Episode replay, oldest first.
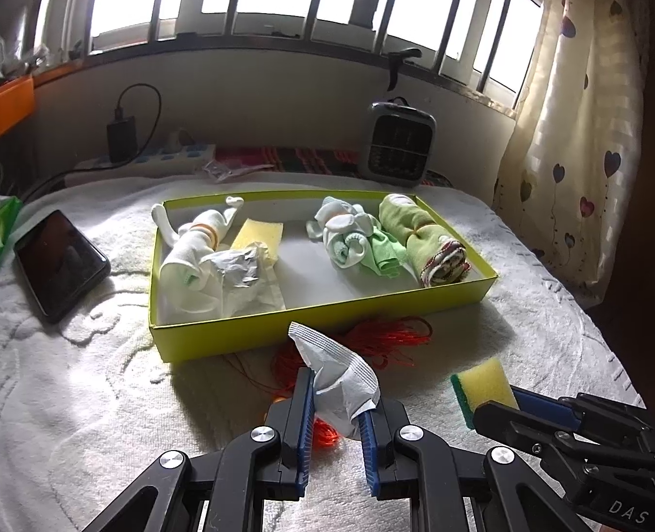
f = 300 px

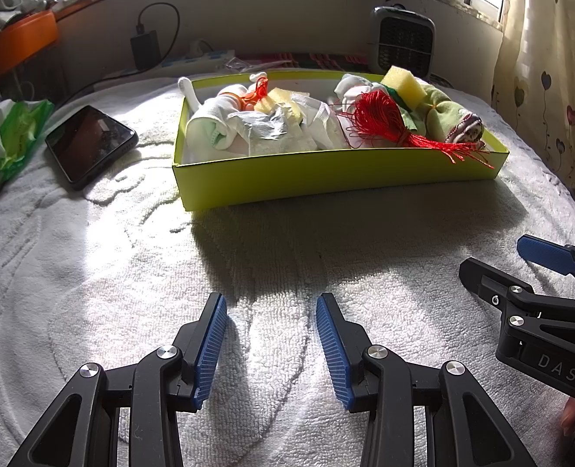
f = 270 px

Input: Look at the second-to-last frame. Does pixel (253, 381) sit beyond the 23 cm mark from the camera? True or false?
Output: false
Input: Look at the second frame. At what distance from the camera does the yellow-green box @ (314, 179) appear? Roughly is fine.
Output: Looks like 15 cm.
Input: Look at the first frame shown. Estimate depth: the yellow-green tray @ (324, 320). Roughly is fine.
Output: Approximately 18 cm.
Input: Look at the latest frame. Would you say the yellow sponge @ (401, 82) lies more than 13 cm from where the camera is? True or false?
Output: true
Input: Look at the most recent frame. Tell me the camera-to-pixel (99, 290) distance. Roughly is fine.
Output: Pixel (99, 290) sits about 12 cm away.
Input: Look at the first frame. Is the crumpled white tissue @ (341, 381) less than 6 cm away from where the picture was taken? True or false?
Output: false
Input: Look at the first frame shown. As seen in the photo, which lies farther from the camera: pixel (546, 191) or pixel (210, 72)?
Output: Pixel (546, 191) is further away.
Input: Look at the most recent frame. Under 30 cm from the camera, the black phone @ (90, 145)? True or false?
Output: true
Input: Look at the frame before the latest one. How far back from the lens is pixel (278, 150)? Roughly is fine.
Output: 52 cm from the camera.
